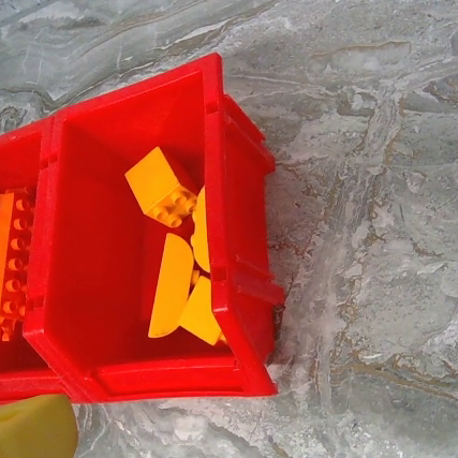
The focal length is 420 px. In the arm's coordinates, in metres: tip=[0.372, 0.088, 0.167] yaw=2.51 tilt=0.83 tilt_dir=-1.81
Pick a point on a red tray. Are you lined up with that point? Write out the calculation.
Red tray: at (88, 349)
Spot straight below the gripper: (389, 396)
Gap right in the picture ≈ -0.163 m
Gap up in the picture ≈ 0.030 m
Picture right, in the arm's axes = (cos(yaw), sin(yaw)) = (cos(2.51), sin(2.51)) = (-0.807, 0.590)
Picture up, in the arm's axes = (-sin(yaw), cos(yaw)) = (-0.590, -0.807)
Move = gap right × picture right + gap up × picture up = -0.163 × (-0.807, 0.590) + 0.030 × (-0.590, -0.807) = (0.114, -0.120) m
New position = tip + move = (0.372, 0.088) + (0.114, -0.120) = (0.486, -0.032) m
Distance to move = √(0.114² + (-0.120)²) = 0.166 m
Lined up (within 0.02 m)? 0.166 ≥ 0.02, so no
